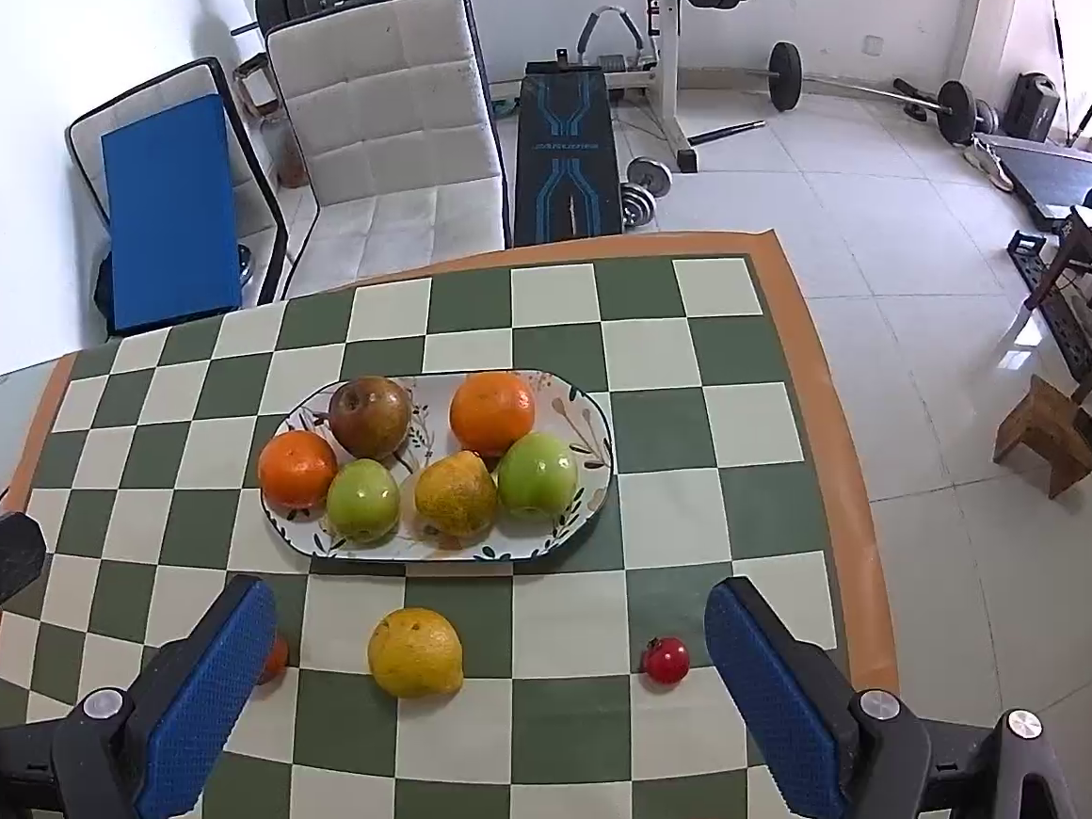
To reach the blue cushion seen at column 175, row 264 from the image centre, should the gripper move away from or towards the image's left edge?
towards
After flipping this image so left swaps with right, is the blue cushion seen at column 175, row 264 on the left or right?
right
